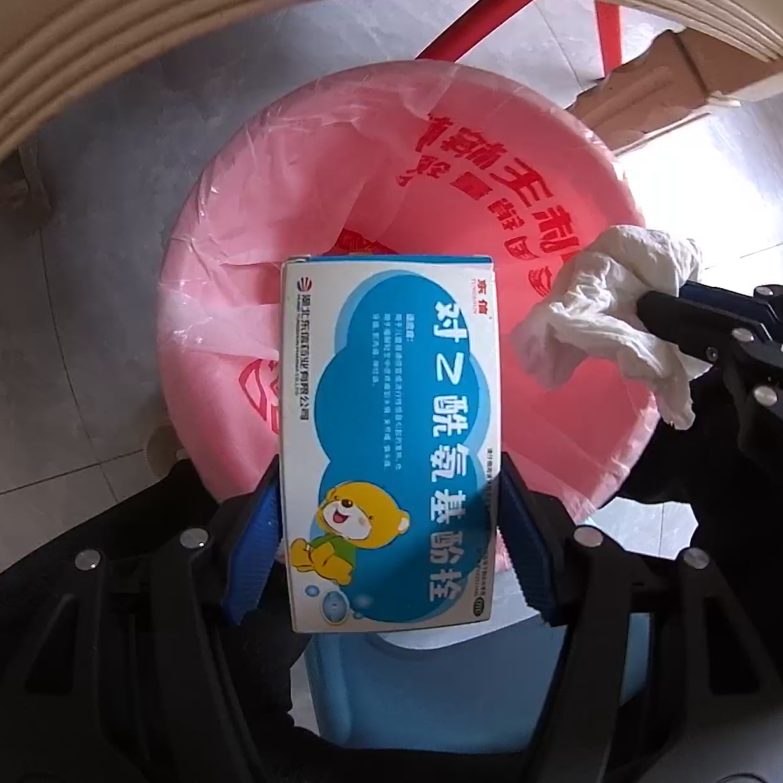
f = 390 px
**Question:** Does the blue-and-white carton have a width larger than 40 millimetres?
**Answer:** yes

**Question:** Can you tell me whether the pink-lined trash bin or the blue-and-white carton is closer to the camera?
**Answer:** blue-and-white carton

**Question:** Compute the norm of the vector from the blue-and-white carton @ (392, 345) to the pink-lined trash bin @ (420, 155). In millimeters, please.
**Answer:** 162

